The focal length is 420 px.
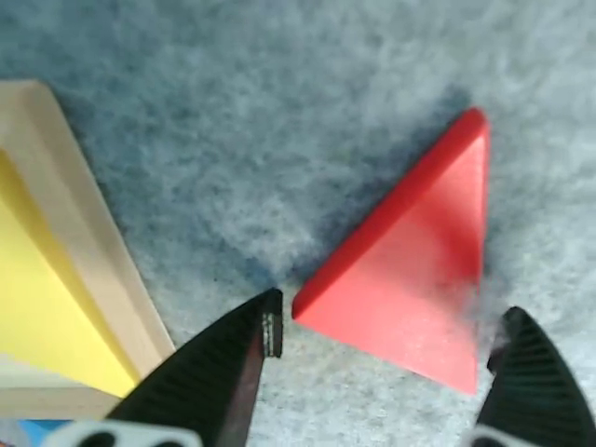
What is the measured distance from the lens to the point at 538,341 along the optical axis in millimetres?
97

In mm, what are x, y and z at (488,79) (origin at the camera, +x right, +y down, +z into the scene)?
(33, -27, 79)

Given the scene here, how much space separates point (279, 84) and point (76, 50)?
38mm

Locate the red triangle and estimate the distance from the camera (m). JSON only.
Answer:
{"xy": [410, 280], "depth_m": 0.101}

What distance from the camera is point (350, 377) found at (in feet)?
0.469

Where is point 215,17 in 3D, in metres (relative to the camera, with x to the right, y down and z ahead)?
(-0.016, -0.036, 0.074)

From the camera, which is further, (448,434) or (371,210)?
(448,434)

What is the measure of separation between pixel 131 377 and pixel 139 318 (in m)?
0.029

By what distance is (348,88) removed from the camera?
81 mm

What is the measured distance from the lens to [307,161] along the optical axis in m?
0.091

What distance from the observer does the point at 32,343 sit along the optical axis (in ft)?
0.402

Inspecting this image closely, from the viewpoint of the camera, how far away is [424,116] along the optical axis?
0.084m

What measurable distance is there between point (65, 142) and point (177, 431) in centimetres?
6.2

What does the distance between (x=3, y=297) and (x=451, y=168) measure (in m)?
0.116

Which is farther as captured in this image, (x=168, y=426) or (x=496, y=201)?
(x=496, y=201)

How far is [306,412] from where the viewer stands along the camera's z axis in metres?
0.159

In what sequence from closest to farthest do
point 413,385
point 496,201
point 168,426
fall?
point 168,426
point 496,201
point 413,385

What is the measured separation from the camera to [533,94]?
0.080 meters
